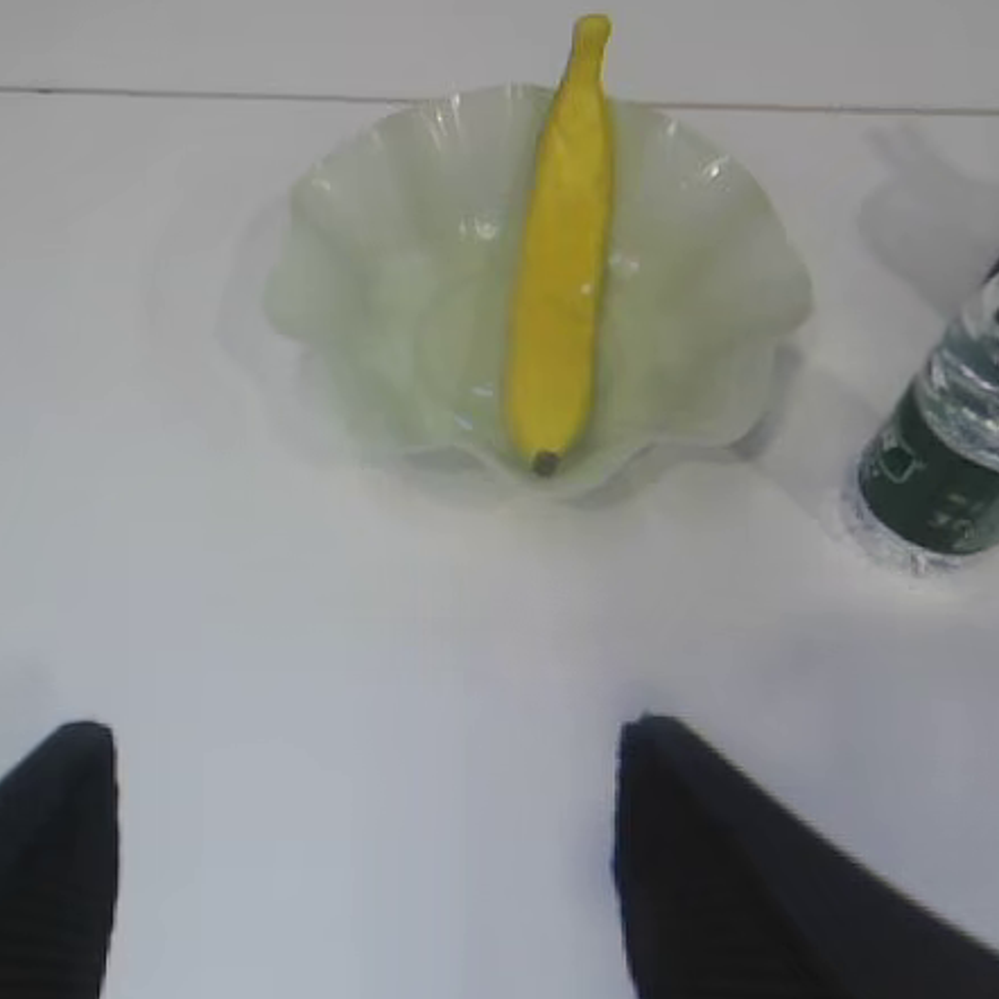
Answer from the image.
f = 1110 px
how far r the fingers from the bottle @ (x=970, y=446)
Answer:
32.6 cm
how far r the fingers from the yellow banana @ (x=568, y=213)
Answer:
40.4 cm
